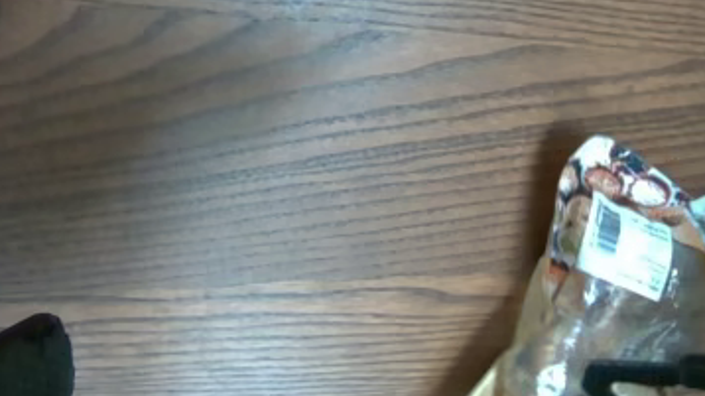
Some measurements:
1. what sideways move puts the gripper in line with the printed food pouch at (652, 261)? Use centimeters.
right by 12.1 centimeters
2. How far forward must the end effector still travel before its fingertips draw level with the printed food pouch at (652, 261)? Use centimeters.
approx. 17.5 centimeters
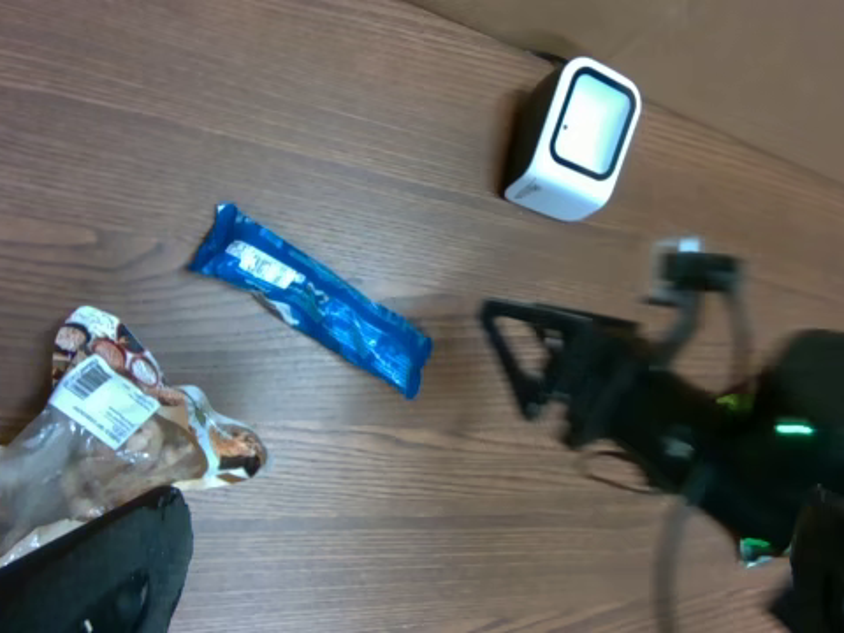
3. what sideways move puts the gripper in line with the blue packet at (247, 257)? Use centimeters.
left by 16.5 centimeters
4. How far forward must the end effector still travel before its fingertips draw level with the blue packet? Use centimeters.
approx. 30.5 centimeters
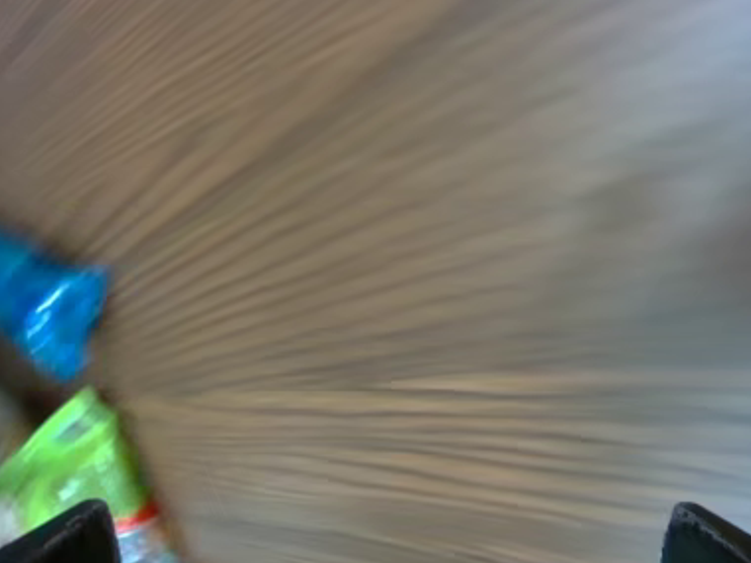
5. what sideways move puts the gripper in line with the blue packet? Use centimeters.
left by 19.4 centimeters
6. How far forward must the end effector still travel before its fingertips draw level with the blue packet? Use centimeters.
approx. 25.0 centimeters
